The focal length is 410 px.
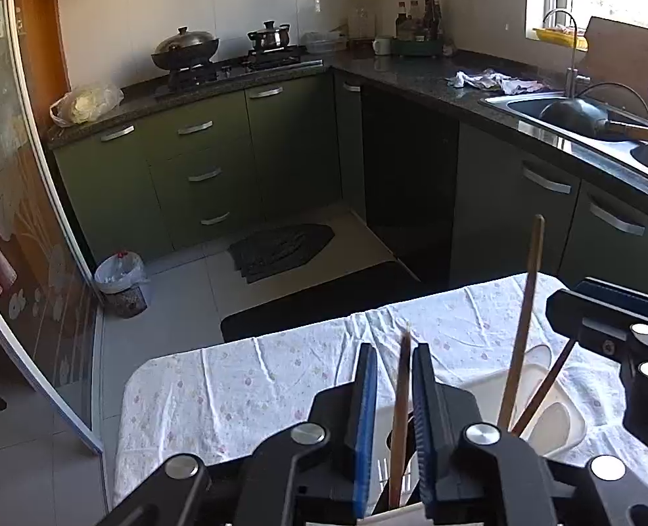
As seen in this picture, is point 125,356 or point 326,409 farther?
point 125,356

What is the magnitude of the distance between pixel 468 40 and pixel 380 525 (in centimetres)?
184.1

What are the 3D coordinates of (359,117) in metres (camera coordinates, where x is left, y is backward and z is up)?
(-0.131, -1.540, 0.579)

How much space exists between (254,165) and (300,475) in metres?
1.806

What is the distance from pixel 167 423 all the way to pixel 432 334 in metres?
0.321

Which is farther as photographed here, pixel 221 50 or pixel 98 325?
pixel 221 50

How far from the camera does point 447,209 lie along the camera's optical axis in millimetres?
1163

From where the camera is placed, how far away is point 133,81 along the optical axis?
5.941 ft

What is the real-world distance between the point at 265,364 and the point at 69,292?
4.352 ft

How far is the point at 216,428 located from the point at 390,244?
1.376 meters

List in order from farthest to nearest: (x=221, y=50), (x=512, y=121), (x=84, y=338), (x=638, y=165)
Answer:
(x=221, y=50)
(x=84, y=338)
(x=512, y=121)
(x=638, y=165)

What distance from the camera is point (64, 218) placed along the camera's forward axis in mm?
1449

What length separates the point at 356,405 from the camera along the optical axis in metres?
0.087

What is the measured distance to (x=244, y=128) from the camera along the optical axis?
166.4 cm

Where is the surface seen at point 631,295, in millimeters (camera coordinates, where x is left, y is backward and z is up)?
(-120, -126, -14)

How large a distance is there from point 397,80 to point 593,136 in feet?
2.253

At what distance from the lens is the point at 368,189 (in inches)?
67.33

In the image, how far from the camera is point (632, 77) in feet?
2.685

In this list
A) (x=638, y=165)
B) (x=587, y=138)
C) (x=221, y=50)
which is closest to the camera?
(x=638, y=165)

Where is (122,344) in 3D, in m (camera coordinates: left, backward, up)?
(0.854, -1.523, -0.333)

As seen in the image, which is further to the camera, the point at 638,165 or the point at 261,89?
the point at 261,89

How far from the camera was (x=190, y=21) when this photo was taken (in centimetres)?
176.1

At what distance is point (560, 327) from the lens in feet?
0.455
